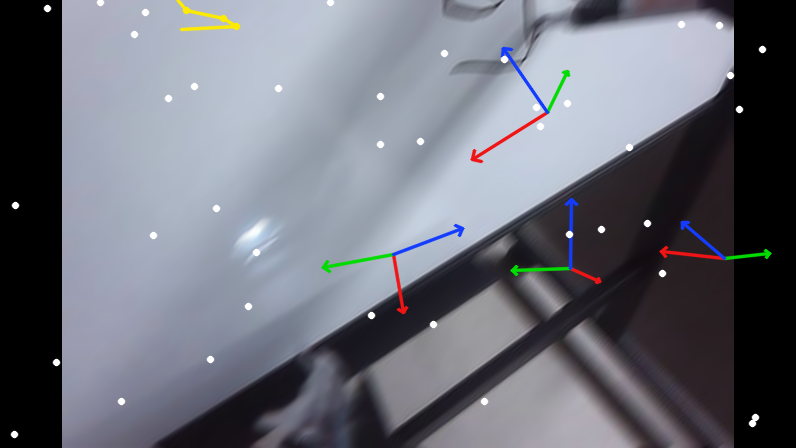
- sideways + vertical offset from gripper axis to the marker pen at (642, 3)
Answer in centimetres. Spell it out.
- Right by twelve centimetres and up by zero centimetres
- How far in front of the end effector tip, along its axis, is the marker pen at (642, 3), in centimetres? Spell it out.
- Twenty-two centimetres
